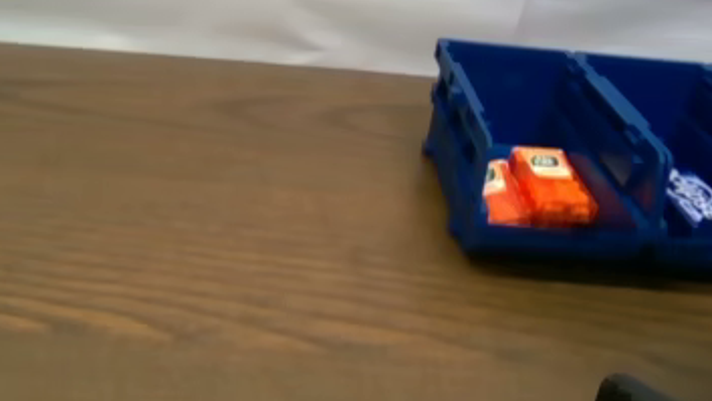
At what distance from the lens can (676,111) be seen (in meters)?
0.52

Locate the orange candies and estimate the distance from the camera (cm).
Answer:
(541, 188), 41.9 cm

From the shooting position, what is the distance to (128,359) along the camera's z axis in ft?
1.00

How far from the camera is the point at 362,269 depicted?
388 millimetres

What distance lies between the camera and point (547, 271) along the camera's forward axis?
41.2 cm

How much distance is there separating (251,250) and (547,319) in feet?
0.55

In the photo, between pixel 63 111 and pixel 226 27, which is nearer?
pixel 63 111

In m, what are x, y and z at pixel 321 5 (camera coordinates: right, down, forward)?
(-0.032, -0.177, 0.585)

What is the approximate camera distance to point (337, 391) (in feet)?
1.02

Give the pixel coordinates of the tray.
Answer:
[640, 111]

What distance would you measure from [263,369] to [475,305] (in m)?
0.13

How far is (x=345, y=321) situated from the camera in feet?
1.15

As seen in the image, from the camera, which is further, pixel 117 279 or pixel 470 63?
pixel 470 63

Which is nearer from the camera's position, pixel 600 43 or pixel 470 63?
pixel 470 63

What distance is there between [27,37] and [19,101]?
0.406 ft

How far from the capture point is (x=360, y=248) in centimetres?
40.4

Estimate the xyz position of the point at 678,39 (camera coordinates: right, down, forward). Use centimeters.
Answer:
(29.1, -14.8, 63.5)

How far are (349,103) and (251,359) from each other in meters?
0.30

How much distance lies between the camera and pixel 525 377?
0.34 metres
